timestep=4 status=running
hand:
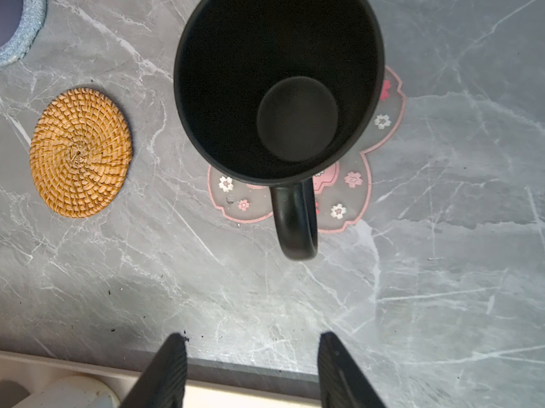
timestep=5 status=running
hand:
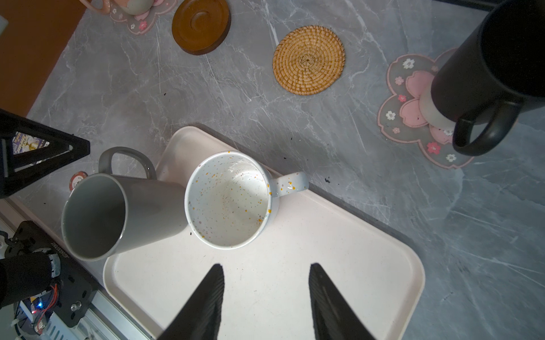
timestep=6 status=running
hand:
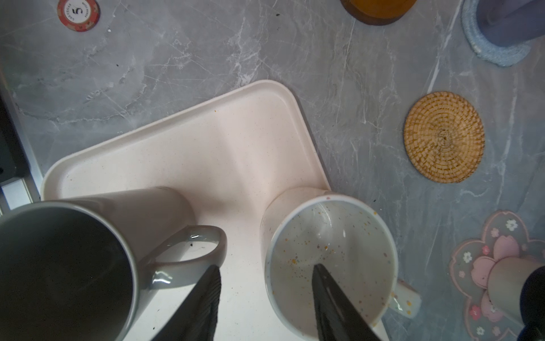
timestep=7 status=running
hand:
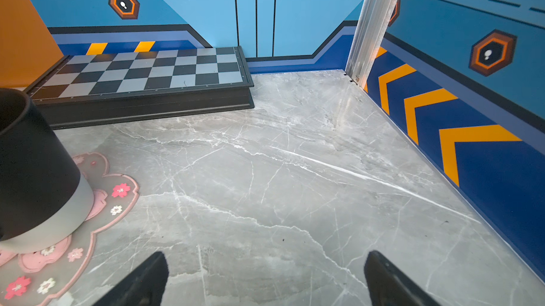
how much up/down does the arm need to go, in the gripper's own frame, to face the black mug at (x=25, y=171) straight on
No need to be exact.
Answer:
1 cm up.
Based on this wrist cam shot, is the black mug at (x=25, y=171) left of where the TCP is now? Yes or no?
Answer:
Yes.
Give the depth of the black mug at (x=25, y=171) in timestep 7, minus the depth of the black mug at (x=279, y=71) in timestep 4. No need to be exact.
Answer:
-8 cm.
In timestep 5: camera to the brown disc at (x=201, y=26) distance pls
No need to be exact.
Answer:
34 cm.
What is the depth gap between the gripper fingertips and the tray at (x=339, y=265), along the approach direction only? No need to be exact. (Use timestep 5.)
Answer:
10 cm.
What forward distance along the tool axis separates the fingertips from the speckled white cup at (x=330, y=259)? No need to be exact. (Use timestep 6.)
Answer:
8 cm.
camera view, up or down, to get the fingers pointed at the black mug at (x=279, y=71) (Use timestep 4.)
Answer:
Up.
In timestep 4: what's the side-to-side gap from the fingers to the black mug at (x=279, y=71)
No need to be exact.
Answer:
2 cm to the right.
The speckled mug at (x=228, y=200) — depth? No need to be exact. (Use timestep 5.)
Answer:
27 cm.
